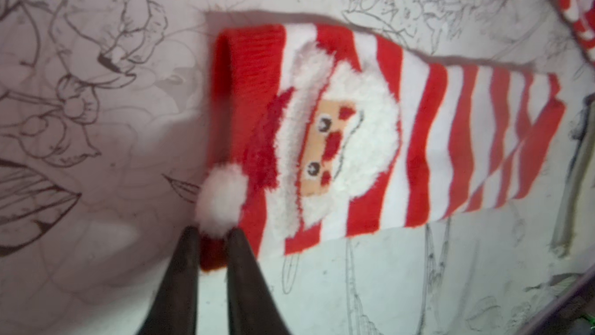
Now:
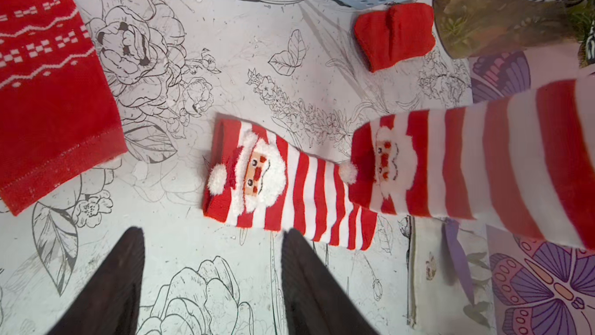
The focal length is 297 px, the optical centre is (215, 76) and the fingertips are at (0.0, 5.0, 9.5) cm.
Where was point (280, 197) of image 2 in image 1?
[382, 175]
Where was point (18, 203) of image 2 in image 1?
out of view
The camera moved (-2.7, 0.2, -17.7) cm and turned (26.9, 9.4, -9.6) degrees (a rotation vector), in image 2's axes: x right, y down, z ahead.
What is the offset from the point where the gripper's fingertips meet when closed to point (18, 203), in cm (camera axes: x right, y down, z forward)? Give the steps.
Same point in image 1: out of view, so can't triangulate
Depth by eye ≈ 16.2 cm
Right of the camera ≈ -10.7 cm
Down from the camera ≈ 6.5 cm
From the fingertips = (right, down, depth) − fingertips = (-10.7, 6.5, 16.2) − (0.0, 5.0, 9.5) = (-10.7, 1.5, 6.7) cm
Between the fingers? no
